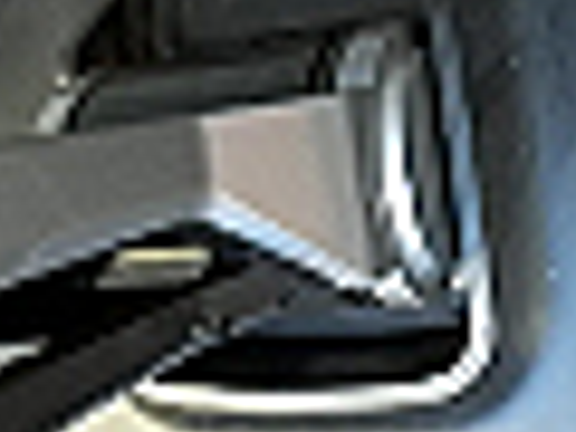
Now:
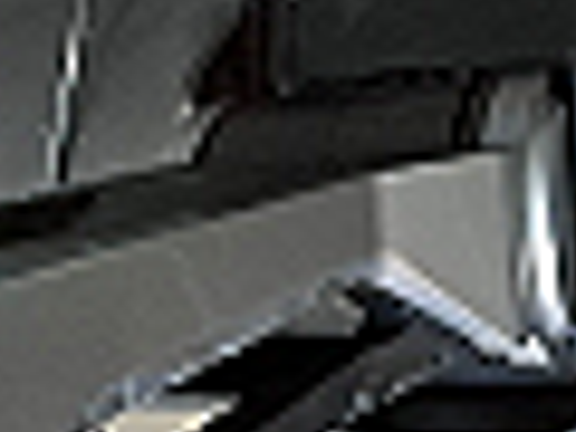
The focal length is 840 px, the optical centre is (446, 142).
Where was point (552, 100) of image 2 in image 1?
[408, 47]
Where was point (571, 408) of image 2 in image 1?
[448, 346]
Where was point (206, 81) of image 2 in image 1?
[82, 52]
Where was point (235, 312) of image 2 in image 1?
[18, 229]
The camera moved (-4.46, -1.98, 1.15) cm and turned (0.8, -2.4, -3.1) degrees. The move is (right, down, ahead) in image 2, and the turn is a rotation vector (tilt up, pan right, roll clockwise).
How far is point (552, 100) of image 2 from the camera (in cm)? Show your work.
In image 1: (408, 47)
Lens distortion: small
With the camera's turn undone = (408, 47) rotated by (-0.8, 2.4, 3.1) degrees = (448, 58)
Shift in x = 448 - 552 = -104 px
Pixels from centre = 448 - 446 = 2 px
Depth = (focal length × move right - pixels from centre × move ahead) / shift = (840 × (-4.46) - 2 × 1.15) / (-104) = (-3746.4 - 2.3) / (-104) = -3748.7 / (-104) = 36.0 cm
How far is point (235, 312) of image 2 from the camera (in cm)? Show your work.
In image 1: (18, 229)
Lens distortion: small
With the camera's turn undone = (18, 229) rotated by (-0.8, 2.4, 3.1) degrees = (57, 217)
Shift in x = 57 - 235 = -178 px
Pixels from centre = 57 - 446 = -389 px
Depth = (focal length × move right - pixels from centre × move ahead) / shift = (840 × (-4.46) - (-389) × 1.15) / (-178) = (-3746.4 - (-447.35)) / (-178) = -3299.05 / (-178) = 18.5 cm
